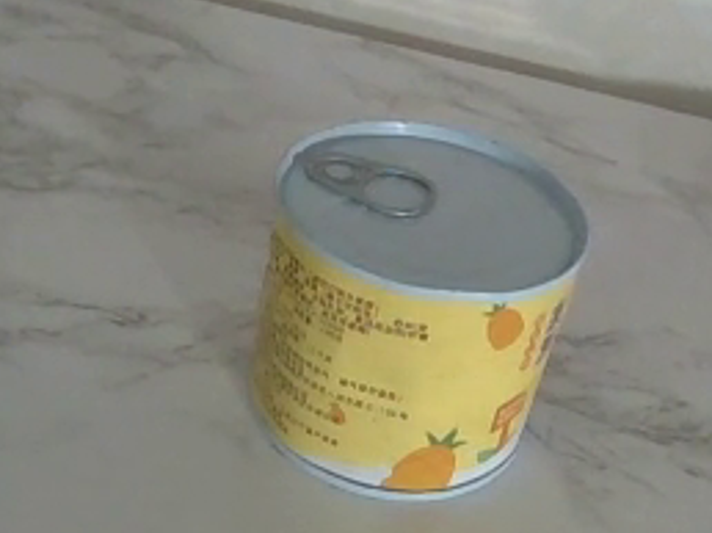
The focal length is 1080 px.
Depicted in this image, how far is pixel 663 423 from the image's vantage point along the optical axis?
0.987ft

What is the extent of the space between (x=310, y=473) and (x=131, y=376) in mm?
55

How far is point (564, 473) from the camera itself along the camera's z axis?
27.8cm

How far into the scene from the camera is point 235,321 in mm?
306

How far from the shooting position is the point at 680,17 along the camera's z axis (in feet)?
1.538

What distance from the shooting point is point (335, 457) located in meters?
0.259

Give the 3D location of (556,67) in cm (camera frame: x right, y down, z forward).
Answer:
(9.0, -8.9, 49.2)

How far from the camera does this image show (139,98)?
1.318ft

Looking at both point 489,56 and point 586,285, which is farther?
point 489,56

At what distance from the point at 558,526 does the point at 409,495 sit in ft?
0.122

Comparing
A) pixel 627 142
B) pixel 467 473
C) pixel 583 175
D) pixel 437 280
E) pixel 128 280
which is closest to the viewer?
pixel 437 280

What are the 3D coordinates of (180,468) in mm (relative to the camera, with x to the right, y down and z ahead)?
(-42, 48, 257)

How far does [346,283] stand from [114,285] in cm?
10.3

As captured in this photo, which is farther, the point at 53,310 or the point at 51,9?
the point at 51,9

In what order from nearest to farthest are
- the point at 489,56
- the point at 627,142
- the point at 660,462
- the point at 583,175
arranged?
1. the point at 660,462
2. the point at 583,175
3. the point at 627,142
4. the point at 489,56

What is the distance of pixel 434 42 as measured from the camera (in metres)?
0.496

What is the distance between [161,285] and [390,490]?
0.319 ft

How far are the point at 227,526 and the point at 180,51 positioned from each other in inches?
9.71

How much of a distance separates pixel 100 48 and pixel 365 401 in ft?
0.794

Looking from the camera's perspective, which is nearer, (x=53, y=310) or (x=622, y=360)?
(x=53, y=310)

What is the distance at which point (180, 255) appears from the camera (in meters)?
0.327

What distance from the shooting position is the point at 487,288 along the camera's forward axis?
0.233 meters

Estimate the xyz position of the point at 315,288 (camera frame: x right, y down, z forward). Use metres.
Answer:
(-0.009, 0.005, 0.239)
